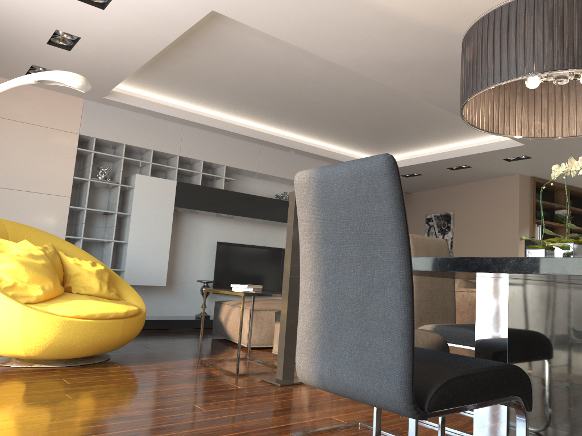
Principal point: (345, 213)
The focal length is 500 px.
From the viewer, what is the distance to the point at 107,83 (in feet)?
16.4

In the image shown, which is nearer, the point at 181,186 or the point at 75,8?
the point at 75,8

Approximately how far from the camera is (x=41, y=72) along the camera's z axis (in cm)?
285

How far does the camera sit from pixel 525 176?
25.9ft

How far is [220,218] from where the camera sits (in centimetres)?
692

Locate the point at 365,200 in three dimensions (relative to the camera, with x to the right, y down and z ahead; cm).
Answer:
(4, -3, 114)

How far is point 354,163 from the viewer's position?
1163 millimetres

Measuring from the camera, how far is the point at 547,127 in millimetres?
2260

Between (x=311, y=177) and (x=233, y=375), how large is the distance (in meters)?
2.53

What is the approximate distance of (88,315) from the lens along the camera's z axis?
332cm

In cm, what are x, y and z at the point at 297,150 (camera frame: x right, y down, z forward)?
(-70, -90, 720)

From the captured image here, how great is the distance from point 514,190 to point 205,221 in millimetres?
4704

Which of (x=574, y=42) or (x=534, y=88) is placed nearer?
(x=574, y=42)

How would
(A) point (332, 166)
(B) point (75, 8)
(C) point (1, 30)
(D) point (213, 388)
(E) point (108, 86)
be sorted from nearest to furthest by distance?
1. (A) point (332, 166)
2. (D) point (213, 388)
3. (B) point (75, 8)
4. (C) point (1, 30)
5. (E) point (108, 86)

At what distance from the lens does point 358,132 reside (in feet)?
22.3

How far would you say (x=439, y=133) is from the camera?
6.60 metres

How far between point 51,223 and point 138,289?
1.34m

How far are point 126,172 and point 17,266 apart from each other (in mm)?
3032

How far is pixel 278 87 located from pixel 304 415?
3.73m

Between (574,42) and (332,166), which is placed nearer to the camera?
(332,166)

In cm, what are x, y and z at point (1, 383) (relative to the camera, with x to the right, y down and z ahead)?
(-193, 96, 280)

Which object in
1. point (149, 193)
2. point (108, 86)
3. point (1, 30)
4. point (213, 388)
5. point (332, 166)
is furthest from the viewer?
point (149, 193)

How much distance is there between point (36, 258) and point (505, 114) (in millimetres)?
3208
